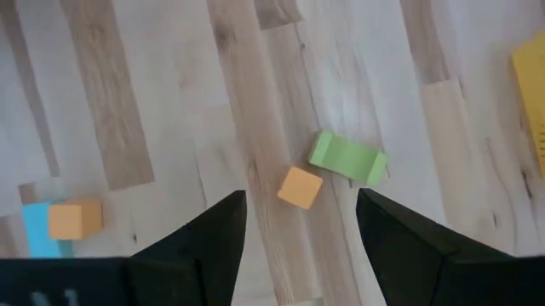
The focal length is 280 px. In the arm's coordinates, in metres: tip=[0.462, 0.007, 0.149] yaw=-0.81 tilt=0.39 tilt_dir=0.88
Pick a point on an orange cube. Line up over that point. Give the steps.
Orange cube: pixel (300, 187)
Spot straight below the gripper: (296, 180)
Gap right in the image ~ 0.003 m
Gap up in the image ~ -0.006 m
Image right, in the arm's axes = (cos(yaw), sin(yaw)) = (cos(-0.81), sin(-0.81)) = (0.689, -0.724)
Image up, in the arm's axes = (-sin(yaw), cos(yaw)) = (0.724, 0.689)
Move = gap right * image right + gap up * image up = 0.003 * (0.689, -0.724) + (-0.006) * (0.724, 0.689) = (-0.002, -0.006) m
Goal = tip + move = (0.462, 0.007) + (-0.002, -0.006) = (0.460, 0.001) m
Distance to move = sqrt((-0.002)**2 + (-0.006)**2) = 0.006 m
Already lined up (within 0.02 m)? 0.006 < 0.02, so yes
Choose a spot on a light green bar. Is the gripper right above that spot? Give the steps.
Light green bar: pixel (347, 159)
Spot straight below the gripper: (296, 180)
Gap right in the image ~ 0.045 m
Gap up in the image ~ 0.018 m
Image right, in the arm's axes = (cos(yaw), sin(yaw)) = (cos(-0.81), sin(-0.81)) = (0.689, -0.724)
Image up, in the arm's axes = (-sin(yaw), cos(yaw)) = (0.724, 0.689)
Move = gap right * image right + gap up * image up = 0.045 * (0.689, -0.724) + 0.018 * (0.724, 0.689) = (0.044, -0.020) m
Goal = tip + move = (0.462, 0.007) + (0.044, -0.020) = (0.506, -0.013) m
Distance to move = sqrt(0.044**2 + (-0.020)**2) = 0.048 m
Lined up (within 0.02 m)? 0.048 >= 0.02, so no
